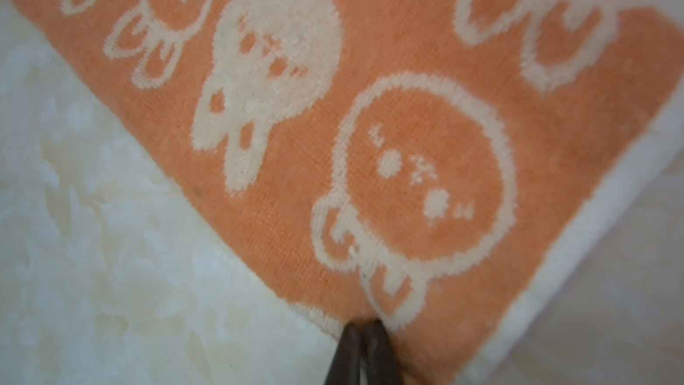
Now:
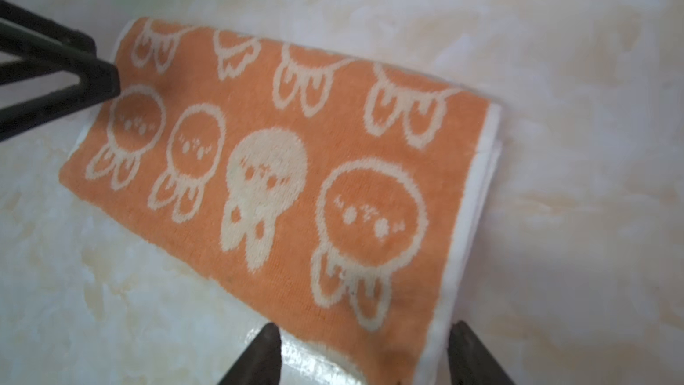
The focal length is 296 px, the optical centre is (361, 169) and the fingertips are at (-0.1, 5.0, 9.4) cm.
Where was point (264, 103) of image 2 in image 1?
out of view
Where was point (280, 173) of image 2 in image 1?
[295, 58]
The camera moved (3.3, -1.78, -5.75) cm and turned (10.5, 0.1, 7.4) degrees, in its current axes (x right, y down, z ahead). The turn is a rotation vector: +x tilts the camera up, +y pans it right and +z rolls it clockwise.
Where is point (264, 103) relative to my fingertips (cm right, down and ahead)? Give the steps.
Same point in image 1: out of view, so can't triangulate
Depth ≈ 16.6 cm
Right of the camera ≈ -5.5 cm
Down from the camera ≈ -3.5 cm
Offset = (right, down, depth) − fingertips = (-5.5, -3.5, 16.6) − (-0.1, 5.0, 9.4) = (-5.4, -8.5, 7.2) cm
If I closed now, would that point be between the fingertips? no
